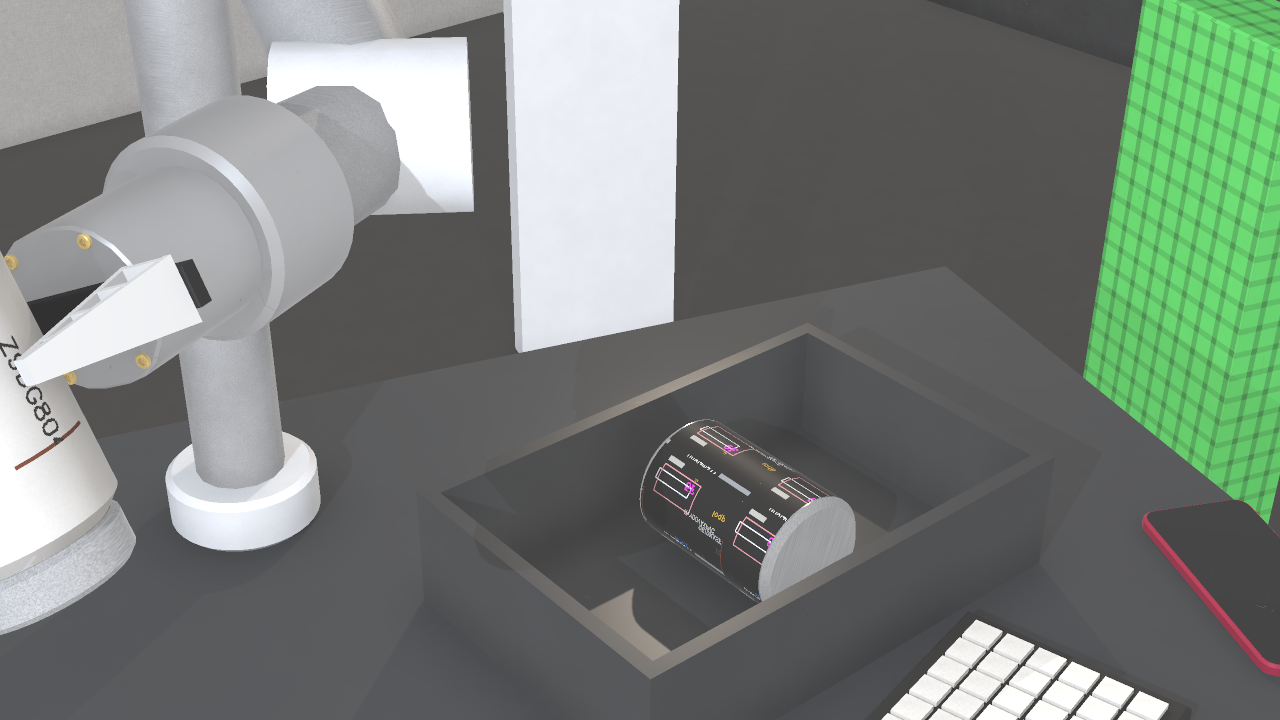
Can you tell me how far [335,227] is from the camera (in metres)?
0.597

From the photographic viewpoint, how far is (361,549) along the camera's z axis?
1.036 metres

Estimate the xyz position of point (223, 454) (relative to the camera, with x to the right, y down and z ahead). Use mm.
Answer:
(-243, 55, 1016)

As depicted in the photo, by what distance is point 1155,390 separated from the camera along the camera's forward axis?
242.7cm

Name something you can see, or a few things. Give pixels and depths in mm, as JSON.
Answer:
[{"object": "can", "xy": [743, 510], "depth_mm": 957}]

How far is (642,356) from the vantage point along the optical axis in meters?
1.233

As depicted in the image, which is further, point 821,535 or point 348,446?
point 348,446

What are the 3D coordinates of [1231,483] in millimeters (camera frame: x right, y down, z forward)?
(806, 168, 2377)

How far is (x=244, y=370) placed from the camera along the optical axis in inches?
39.06

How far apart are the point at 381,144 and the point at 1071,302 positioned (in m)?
2.683

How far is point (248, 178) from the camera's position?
56.5 centimetres

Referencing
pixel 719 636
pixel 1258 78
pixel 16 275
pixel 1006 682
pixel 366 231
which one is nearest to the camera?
pixel 16 275

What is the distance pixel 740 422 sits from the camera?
1.104m

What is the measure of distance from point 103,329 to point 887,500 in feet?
2.188

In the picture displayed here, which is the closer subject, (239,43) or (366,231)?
(366,231)

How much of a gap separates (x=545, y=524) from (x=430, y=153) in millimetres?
412

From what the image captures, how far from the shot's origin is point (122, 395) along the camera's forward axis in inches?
113.24

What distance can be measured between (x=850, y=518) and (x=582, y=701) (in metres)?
0.189
